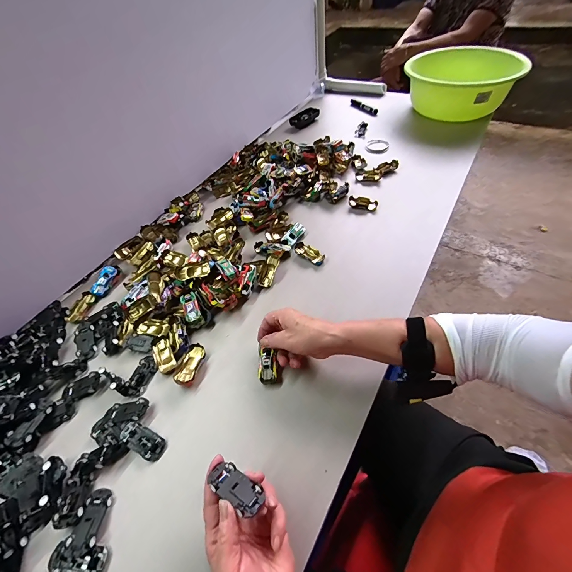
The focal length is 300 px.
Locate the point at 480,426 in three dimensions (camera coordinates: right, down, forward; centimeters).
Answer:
(66.1, 47.9, 102.4)

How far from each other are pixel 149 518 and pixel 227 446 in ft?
0.380

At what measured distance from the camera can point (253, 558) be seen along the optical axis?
29.4cm

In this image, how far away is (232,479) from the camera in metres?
0.312

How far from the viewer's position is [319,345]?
393mm

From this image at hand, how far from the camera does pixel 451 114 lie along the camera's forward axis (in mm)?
862

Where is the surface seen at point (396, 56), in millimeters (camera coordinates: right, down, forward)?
(448, -933, 1222)

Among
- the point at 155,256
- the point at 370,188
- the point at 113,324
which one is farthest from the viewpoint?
the point at 370,188

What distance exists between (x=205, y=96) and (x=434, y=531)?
1.166 meters

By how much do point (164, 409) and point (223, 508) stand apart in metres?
0.195

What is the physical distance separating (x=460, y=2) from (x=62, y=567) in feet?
6.245

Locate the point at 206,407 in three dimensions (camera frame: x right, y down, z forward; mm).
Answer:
(-116, 178, 439)

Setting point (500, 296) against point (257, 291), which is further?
point (500, 296)

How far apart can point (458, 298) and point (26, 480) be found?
1456mm

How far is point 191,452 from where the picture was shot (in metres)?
0.404

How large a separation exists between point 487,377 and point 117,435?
18.84 inches

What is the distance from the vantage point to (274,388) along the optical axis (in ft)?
1.449

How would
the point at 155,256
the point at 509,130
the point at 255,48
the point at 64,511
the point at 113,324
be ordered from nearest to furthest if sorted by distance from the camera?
1. the point at 64,511
2. the point at 113,324
3. the point at 155,256
4. the point at 255,48
5. the point at 509,130

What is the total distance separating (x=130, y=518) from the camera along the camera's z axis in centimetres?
35.9

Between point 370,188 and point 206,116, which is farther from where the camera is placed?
point 206,116

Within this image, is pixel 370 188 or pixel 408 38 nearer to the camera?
pixel 370 188

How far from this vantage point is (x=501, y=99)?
0.809 m

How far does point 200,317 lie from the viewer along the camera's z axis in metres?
0.507
